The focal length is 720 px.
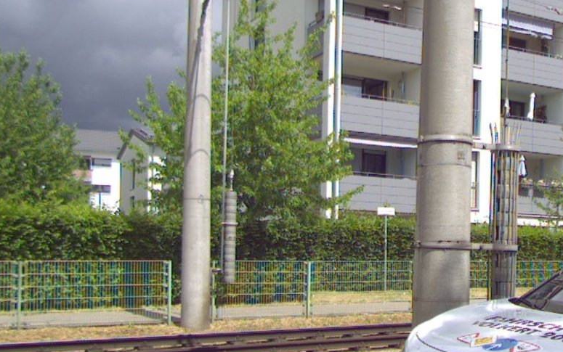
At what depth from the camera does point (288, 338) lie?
411 inches

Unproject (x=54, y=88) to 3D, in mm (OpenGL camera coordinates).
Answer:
(-7266, 2646, -24364)

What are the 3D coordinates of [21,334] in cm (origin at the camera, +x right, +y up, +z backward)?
(-400, -237, -1133)

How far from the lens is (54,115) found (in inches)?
901

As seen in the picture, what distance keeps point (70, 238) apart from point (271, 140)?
4.52 metres

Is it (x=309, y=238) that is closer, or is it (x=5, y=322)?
(x=5, y=322)

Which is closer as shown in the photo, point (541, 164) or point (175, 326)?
point (175, 326)

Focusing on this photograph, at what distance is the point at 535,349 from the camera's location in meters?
3.00

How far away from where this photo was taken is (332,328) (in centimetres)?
1259

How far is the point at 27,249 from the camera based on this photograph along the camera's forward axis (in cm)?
1442

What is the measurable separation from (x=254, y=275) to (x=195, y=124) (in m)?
4.78

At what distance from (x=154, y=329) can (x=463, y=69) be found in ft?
24.9

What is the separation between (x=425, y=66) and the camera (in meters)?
6.12

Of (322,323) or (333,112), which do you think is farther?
(333,112)

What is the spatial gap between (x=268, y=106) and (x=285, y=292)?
4.20m

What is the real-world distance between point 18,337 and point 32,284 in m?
4.34

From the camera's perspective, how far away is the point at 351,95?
2603cm

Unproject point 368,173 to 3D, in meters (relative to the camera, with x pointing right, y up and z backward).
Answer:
(3.20, 0.08, -26.12)

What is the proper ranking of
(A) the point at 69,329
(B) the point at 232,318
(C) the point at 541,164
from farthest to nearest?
1. (C) the point at 541,164
2. (B) the point at 232,318
3. (A) the point at 69,329

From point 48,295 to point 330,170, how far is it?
23.2ft

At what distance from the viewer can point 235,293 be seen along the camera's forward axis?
1628cm

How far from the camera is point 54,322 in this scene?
12088 mm

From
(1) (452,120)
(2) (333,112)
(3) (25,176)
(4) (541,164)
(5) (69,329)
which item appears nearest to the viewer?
(1) (452,120)
